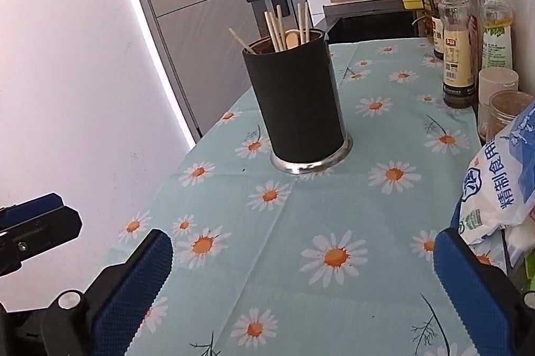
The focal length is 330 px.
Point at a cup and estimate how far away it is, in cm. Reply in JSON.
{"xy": [294, 84], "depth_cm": 36.8}
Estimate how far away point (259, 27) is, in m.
1.46
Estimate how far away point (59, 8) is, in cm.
111.1
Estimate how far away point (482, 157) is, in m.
0.29
